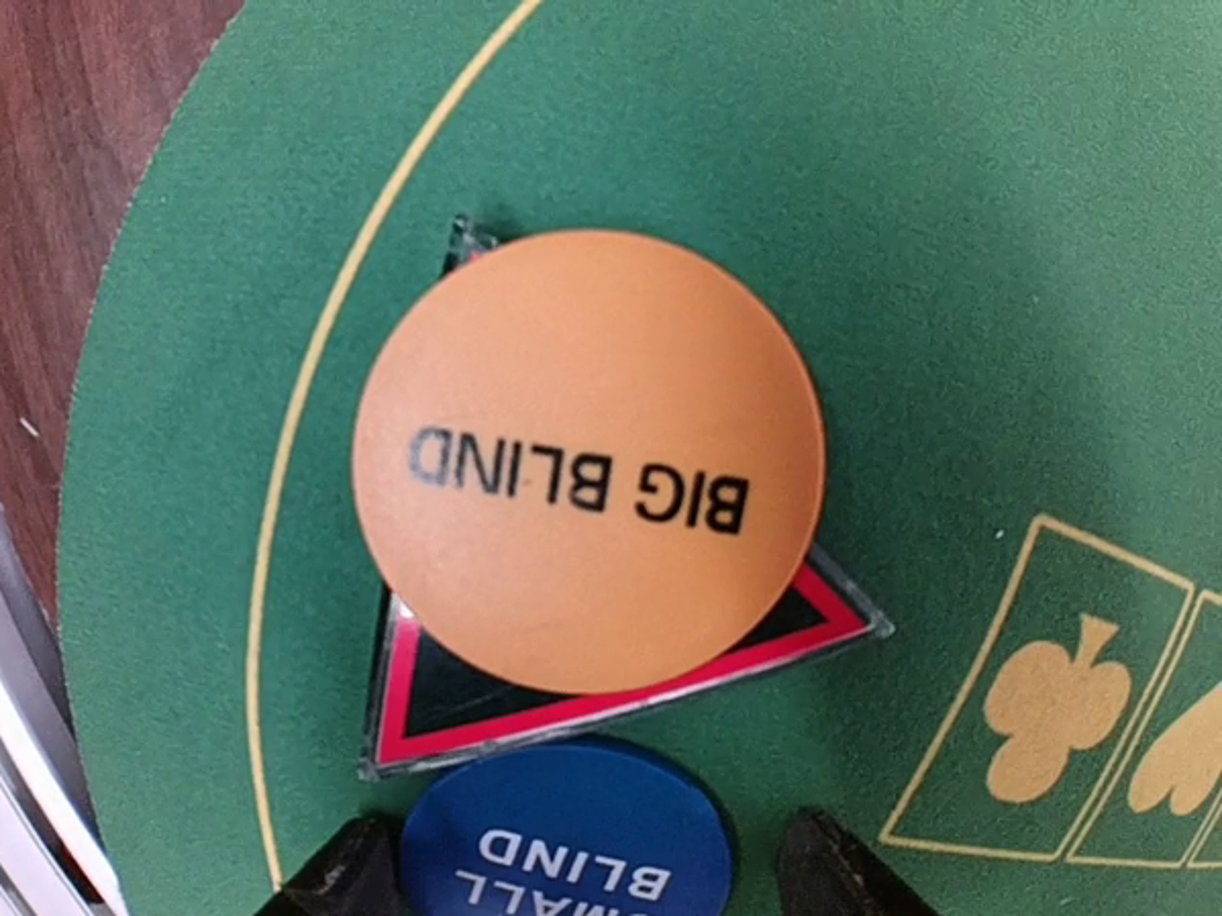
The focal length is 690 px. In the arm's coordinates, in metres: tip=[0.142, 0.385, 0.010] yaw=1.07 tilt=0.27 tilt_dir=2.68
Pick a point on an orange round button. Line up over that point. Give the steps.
Orange round button: pixel (590, 439)
Where the gripper would land: (590, 856)
Error right in the picture ≈ 0.001 m
Error up in the picture ≈ 0.062 m
Picture right, in the arm's axes = (cos(yaw), sin(yaw)) = (cos(1.07), sin(1.07)) = (0.480, 0.877)
Picture up, in the arm's axes = (-sin(yaw), cos(yaw)) = (-0.877, 0.480)
Move = error right × picture right + error up × picture up = 0.001 × (0.480, 0.877) + 0.062 × (-0.877, 0.480) = (-0.054, 0.031) m
Target = tip + move = (0.142, 0.385) + (-0.054, 0.031) = (0.088, 0.416) m
Distance to move = √((-0.054)² + 0.031²) = 0.062 m
Lined up already (within 0.02 m)? 0.062 ≥ 0.02, so no
